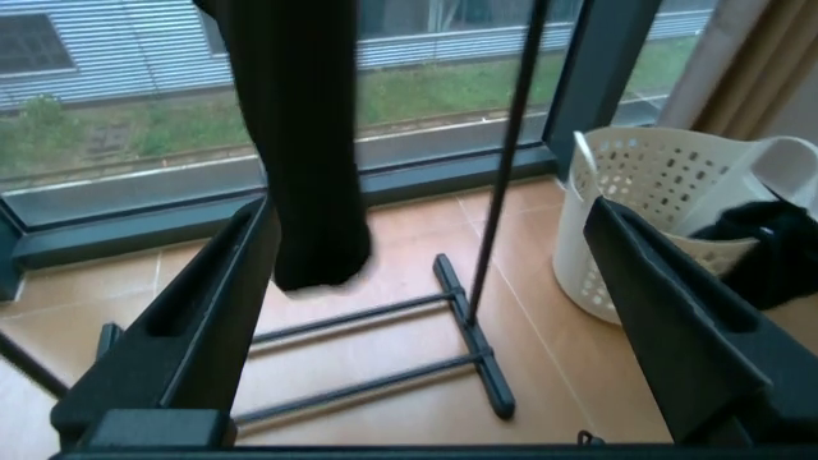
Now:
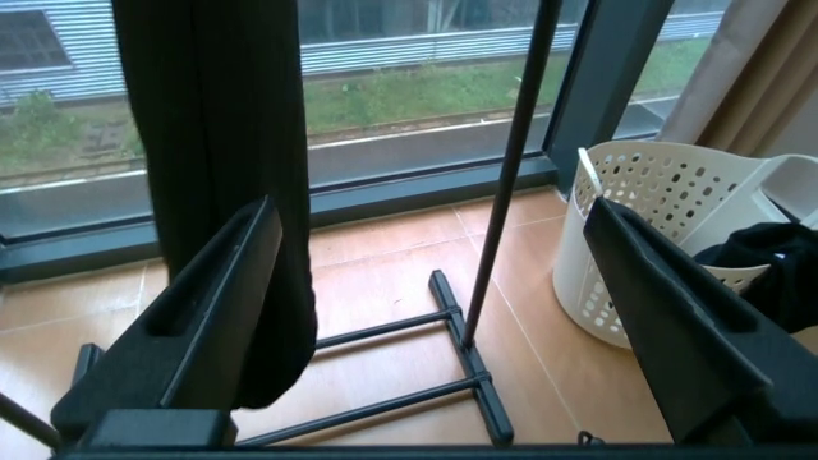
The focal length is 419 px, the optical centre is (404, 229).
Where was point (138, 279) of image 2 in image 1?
[154, 264]
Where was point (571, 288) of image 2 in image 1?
[570, 269]
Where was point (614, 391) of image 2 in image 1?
[612, 366]
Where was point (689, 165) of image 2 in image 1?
[683, 150]
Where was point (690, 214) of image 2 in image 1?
[685, 197]
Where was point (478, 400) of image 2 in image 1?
[481, 374]
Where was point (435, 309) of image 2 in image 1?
[439, 291]
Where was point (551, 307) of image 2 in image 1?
[551, 288]
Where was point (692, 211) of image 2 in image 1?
[686, 195]
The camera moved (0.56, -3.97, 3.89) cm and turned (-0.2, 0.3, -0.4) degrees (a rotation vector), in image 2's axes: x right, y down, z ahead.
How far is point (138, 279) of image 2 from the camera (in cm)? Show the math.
In image 1: (154, 264)
Lens distortion: small
Corrected for the turn = (154, 264) rotated by (0.2, -0.3, 0.4) degrees = (151, 261)
Parallax in y = 261 - 279 = -18 px
Pixels from centre = 261 - 229 = 32 px
Depth = (focal length × move down - pixels from centre × move ahead) / parallax = (419 × (-3.97) - 32 × 3.89) / (-18) = (-1663.43 - 124.48) / (-18) = -1787.91 / (-18) = 99.3 cm
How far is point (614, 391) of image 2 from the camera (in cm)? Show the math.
In image 1: (612, 366)
Lens distortion: small
Corrected for the turn = (612, 366) rotated by (0.2, -0.3, 0.4) degrees = (608, 365)
Parallax in y = 365 - 391 = -26 px
Pixels from centre = 365 - 229 = 136 px
Depth = (focal length × move down - pixels from centre × move ahead) / parallax = (419 × (-3.97) - 136 × 3.89) / (-26) = (-1663.43 - 529.04) / (-26) = -2192.47 / (-26) = 84.3 cm
